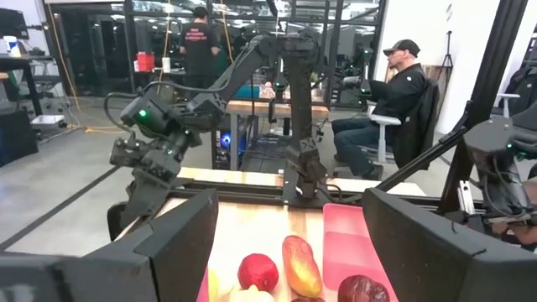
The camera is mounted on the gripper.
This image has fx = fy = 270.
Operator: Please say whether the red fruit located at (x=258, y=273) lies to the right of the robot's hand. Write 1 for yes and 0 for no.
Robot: 0
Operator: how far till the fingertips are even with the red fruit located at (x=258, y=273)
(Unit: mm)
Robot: 238 millimeters along the approach axis.
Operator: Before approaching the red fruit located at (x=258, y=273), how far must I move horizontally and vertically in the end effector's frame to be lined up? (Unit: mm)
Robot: Go 30 millimeters to the left and 267 millimeters down.
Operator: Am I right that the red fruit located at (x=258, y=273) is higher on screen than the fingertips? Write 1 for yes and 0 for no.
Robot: 0.
